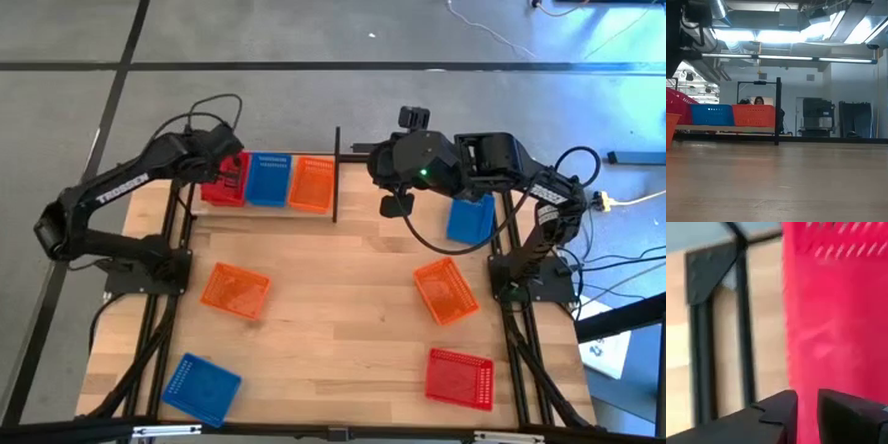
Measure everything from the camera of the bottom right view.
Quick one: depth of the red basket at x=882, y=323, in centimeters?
23.5 cm.
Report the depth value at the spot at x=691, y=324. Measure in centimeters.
28.6 cm.
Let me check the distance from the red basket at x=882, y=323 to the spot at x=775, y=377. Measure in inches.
3.7 in.
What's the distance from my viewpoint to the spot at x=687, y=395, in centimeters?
29.6 cm.
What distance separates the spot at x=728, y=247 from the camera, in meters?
0.274 m.
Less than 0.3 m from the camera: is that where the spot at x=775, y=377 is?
Yes.
